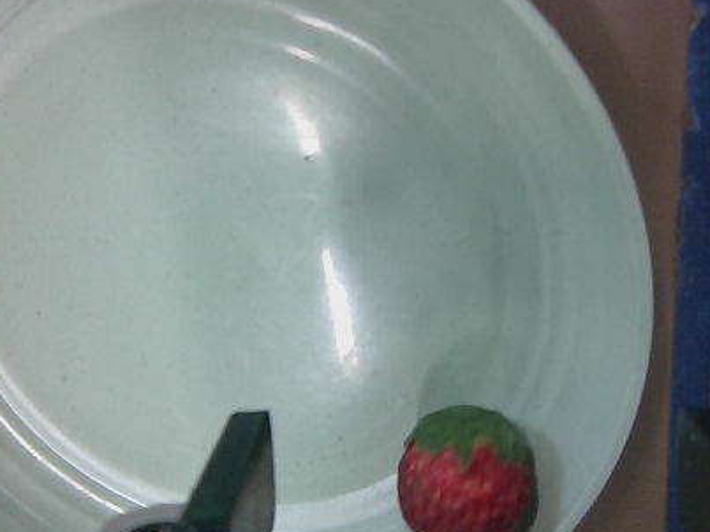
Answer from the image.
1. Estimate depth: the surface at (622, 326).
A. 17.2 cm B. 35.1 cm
A
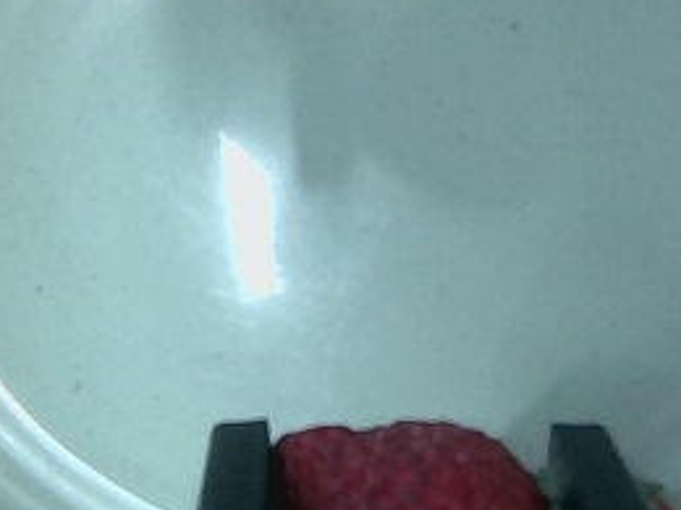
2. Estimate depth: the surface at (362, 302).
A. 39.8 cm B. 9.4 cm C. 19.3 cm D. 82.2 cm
C
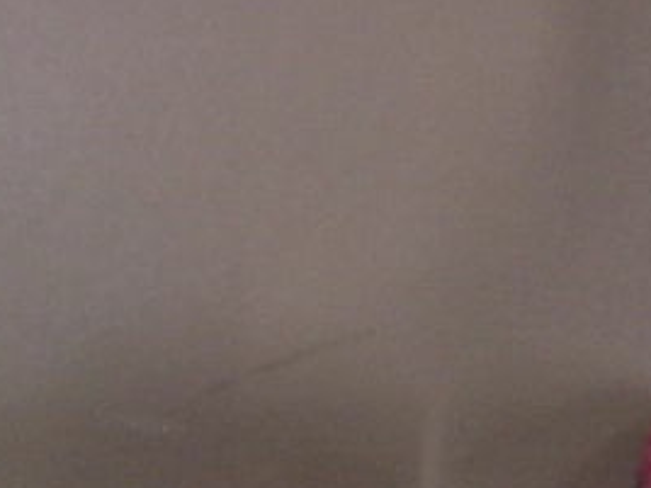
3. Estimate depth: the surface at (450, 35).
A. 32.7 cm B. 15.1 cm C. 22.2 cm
B
